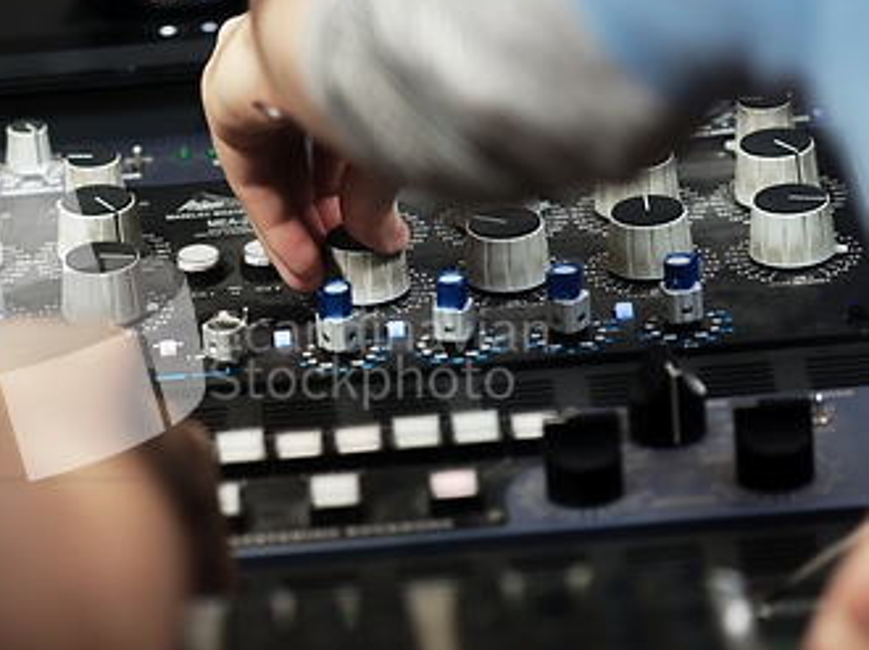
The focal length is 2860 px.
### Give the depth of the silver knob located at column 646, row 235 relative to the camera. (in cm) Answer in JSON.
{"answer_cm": 80.1}

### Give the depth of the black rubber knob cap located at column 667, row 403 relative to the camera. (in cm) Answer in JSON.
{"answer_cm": 73.5}

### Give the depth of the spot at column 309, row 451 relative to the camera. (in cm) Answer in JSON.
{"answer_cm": 74.4}

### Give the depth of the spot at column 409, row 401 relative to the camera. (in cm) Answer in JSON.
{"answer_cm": 76.3}

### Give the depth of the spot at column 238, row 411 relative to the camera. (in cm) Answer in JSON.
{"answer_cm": 76.5}

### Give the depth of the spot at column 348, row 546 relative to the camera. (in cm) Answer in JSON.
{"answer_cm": 71.7}

